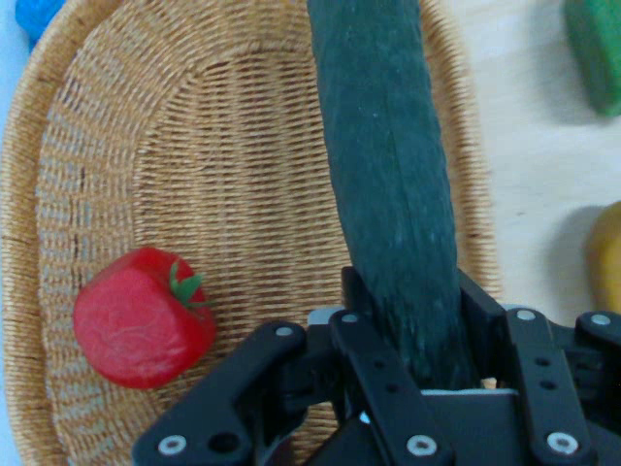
I'd like to know the width of the red tomato.
roughly 7.3 centimeters
Measure the wicker basket @ (59, 145) to the long dark green cucumber @ (388, 174), straight line.
roughly 27.7 centimeters
